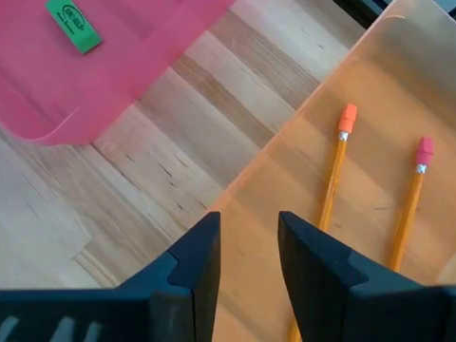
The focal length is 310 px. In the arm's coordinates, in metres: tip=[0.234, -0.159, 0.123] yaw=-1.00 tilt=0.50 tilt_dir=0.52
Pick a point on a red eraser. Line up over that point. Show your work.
Red eraser: at (426, 145)
Where the gripper would land: (233, 219)
Offset right in the image ~ 0.157 m
Offset up in the image ~ 0.059 m
Image right, in the arm's axes = (cos(yaw), sin(yaw)) = (cos(-1.00), sin(-1.00)) = (0.540, -0.841)
Image up, in the arm's axes = (-sin(yaw), cos(yaw)) = (0.841, 0.540)
Move = offset right * image right + offset up * image up = 0.157 * (0.540, -0.841) + 0.059 * (0.841, 0.540) = (0.134, -0.100) m
New position = tip + move = (0.234, -0.159) + (0.134, -0.100) = (0.368, -0.259) m
Distance to move = sqrt(0.134**2 + (-0.100)**2) = 0.167 m
Lined up before moving (within 0.02 m)? 0.167 >= 0.02, so no
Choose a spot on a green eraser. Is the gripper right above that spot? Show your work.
Green eraser: at (90, 41)
Where the gripper would land: (233, 219)
Offset right in the image ~ -0.114 m
Offset up in the image ~ 0.141 m
Image right, in the arm's axes = (cos(yaw), sin(yaw)) = (cos(-1.00), sin(-1.00)) = (0.540, -0.841)
Image up, in the arm's axes = (-sin(yaw), cos(yaw)) = (0.841, 0.540)
Move = offset right * image right + offset up * image up = -0.114 * (0.540, -0.841) + 0.141 * (0.841, 0.540) = (0.057, 0.172) m
New position = tip + move = (0.234, -0.159) + (0.057, 0.172) = (0.291, 0.013) m
Distance to move = sqrt(0.057**2 + 0.172**2) = 0.181 m
Lined up (within 0.02 m)? 0.181 >= 0.02, so no
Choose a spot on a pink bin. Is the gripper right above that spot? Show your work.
Pink bin: at (54, 91)
Where the gripper would land: (233, 219)
Offset right in the image ~ -0.144 m
Offset up in the image ~ 0.102 m
Image right, in the arm's axes = (cos(yaw), sin(yaw)) = (cos(-1.00), sin(-1.00)) = (0.540, -0.841)
Image up, in the arm's axes = (-sin(yaw), cos(yaw)) = (0.841, 0.540)
Move = offset right * image right + offset up * image up = -0.144 * (0.540, -0.841) + 0.102 * (0.841, 0.540) = (0.008, 0.176) m
New position = tip + move = (0.234, -0.159) + (0.008, 0.176) = (0.242, 0.017) m
Distance to move = sqrt(0.008**2 + 0.176**2) = 0.176 m
Lined up (within 0.02 m)? 0.176 >= 0.02, so no
